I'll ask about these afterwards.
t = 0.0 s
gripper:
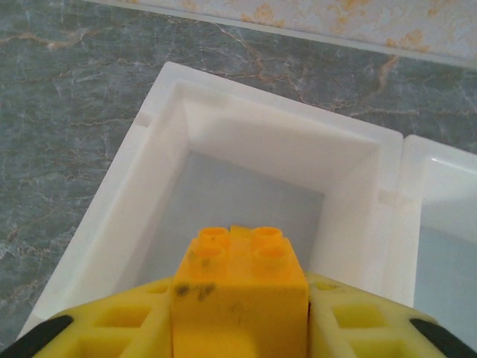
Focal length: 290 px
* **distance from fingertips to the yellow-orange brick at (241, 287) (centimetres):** 2.7
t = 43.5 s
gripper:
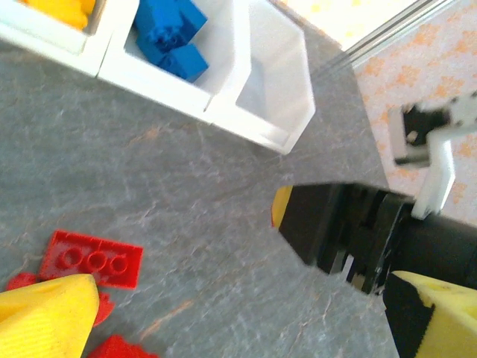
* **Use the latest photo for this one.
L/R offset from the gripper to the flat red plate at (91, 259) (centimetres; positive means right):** -10.6
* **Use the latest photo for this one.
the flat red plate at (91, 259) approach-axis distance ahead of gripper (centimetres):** 9.3
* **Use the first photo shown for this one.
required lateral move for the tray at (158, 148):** left
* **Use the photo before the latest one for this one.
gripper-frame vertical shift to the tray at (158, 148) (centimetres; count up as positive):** +2.3
